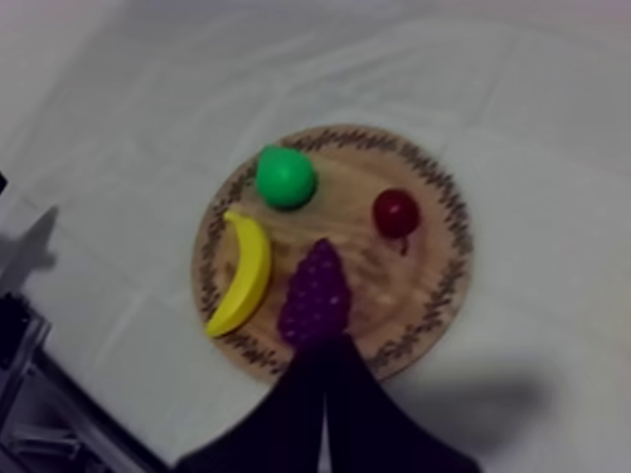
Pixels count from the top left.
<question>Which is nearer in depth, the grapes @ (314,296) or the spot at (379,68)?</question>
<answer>The grapes @ (314,296)</answer>
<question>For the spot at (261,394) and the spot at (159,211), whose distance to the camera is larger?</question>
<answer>The spot at (159,211)</answer>
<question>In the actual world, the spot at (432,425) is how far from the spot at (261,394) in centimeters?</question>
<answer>17.2 cm</answer>
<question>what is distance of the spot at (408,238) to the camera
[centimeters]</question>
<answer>49.5 cm</answer>
